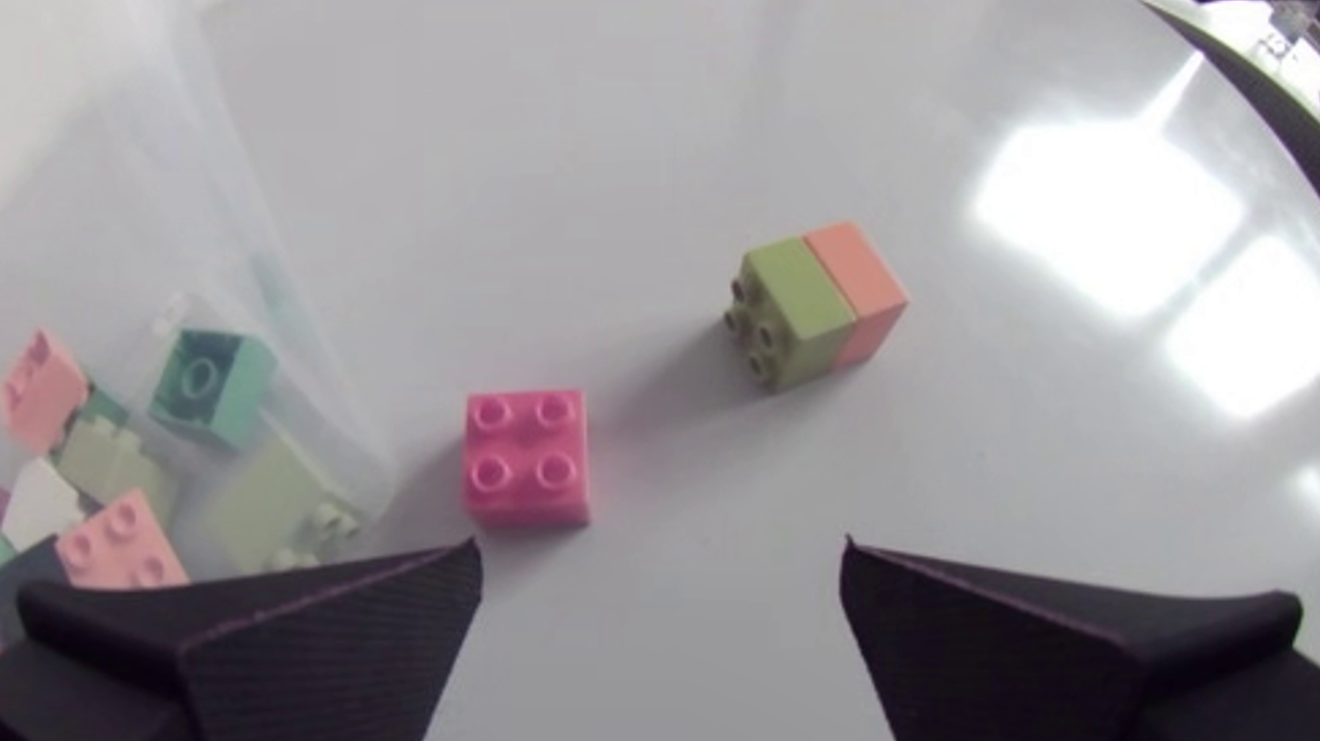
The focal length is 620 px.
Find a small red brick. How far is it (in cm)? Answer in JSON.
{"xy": [528, 457], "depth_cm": 14.9}
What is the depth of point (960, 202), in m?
0.225
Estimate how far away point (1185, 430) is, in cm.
18.5
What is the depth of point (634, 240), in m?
0.205
